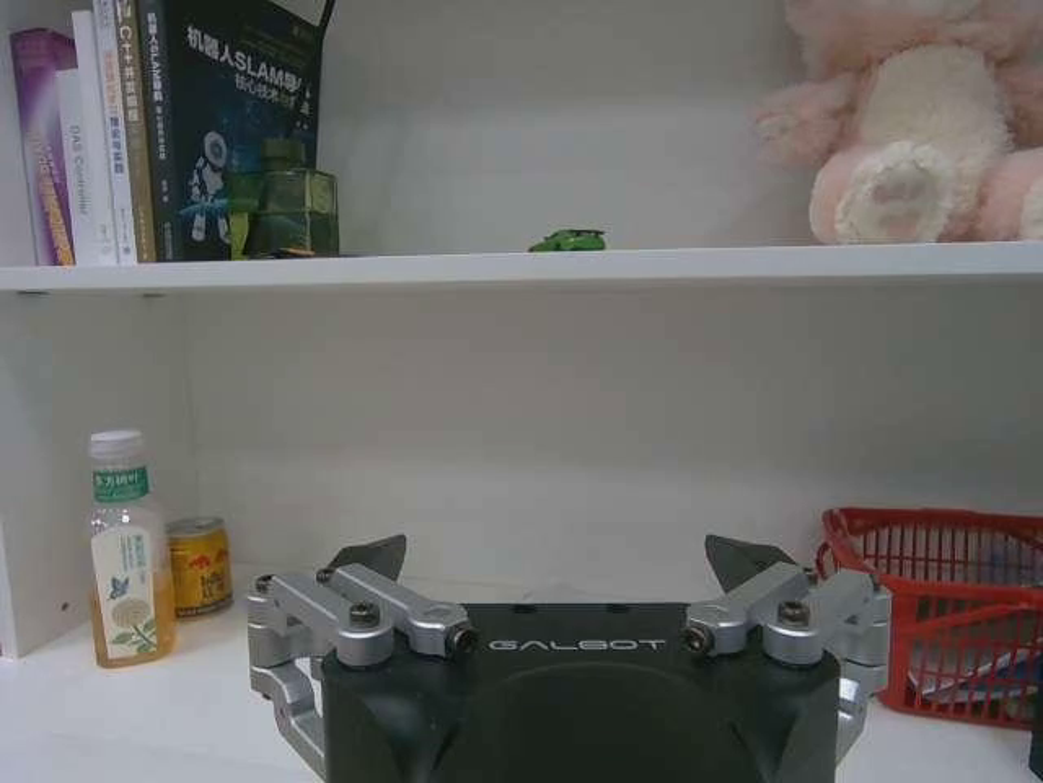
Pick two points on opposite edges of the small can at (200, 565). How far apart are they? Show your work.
True span ≈ 9.6 cm
Opposite edges: (195, 517), (205, 613)
Apparent span = √((205 - 195)² + (613 - 517)²) = 97 px
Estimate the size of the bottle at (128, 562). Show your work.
True span ≈ 20.6 cm
Opposite edges: (115, 431), (138, 663)
Apparent span = √((138 - 115)² + (663 - 431)²) = 233 px
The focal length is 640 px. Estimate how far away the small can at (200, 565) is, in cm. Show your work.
Distance = focal length × true span / apparent span = 640 × 9.6 / 97 = 63.3 cm
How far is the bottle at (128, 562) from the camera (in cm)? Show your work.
Distance = focal length × true span / apparent span = 640 × 20.6 / 233 = 56.6 cm
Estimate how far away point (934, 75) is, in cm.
45.3
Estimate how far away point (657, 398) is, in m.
0.654
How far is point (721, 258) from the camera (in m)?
0.396
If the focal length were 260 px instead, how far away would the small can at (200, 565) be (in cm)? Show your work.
Distance = focal length × true span / apparent span = 260 × 9.6 / 97 = 25.7 cm
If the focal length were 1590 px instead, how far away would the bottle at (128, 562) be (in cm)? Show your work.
Distance = focal length × true span / apparent span = 1590 × 20.6 / 233 = 140.6 cm
